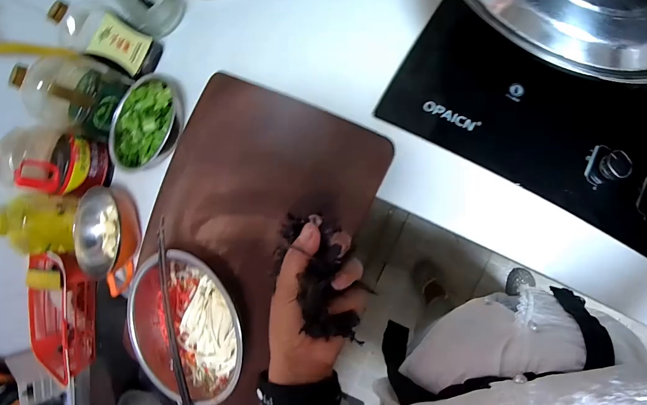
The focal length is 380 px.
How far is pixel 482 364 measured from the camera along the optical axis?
26.3 centimetres

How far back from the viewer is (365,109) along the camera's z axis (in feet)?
1.679

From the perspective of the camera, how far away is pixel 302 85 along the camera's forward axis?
0.540 m

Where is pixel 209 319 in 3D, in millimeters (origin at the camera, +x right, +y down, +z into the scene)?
(-161, 145, 479)

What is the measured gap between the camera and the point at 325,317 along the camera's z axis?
26.7 centimetres

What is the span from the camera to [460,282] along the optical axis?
1147mm

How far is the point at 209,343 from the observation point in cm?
46.1

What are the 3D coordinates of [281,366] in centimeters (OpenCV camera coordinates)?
(-3.8, 12.1, 27.1)

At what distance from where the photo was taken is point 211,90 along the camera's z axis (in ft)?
1.911

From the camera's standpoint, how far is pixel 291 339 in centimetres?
26.8

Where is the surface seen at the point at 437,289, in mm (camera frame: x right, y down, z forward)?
(361, 279, 1156)

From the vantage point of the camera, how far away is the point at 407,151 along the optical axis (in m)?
0.490
